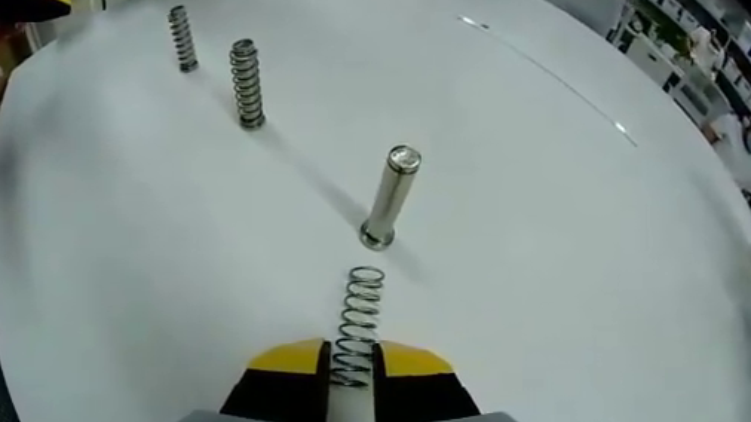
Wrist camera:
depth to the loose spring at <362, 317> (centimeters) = 13
